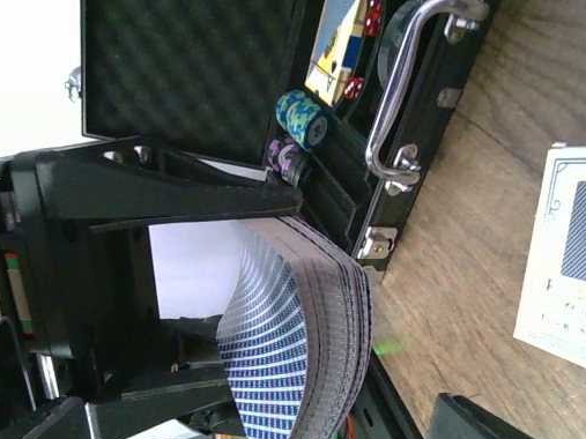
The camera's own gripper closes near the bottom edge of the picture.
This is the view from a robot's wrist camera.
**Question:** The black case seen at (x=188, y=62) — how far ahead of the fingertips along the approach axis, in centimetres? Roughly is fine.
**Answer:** around 42 cm

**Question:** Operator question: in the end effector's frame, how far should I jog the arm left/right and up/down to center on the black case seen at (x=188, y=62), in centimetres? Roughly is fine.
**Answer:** 7 cm left, 6 cm up

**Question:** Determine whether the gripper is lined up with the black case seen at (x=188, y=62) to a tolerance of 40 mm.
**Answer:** no

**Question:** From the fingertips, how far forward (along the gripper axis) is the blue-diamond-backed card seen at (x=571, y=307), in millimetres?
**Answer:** around 91 mm

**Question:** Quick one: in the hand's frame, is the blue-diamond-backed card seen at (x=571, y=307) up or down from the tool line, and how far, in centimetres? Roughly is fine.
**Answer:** 3 cm down

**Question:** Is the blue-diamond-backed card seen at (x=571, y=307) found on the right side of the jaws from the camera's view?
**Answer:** yes

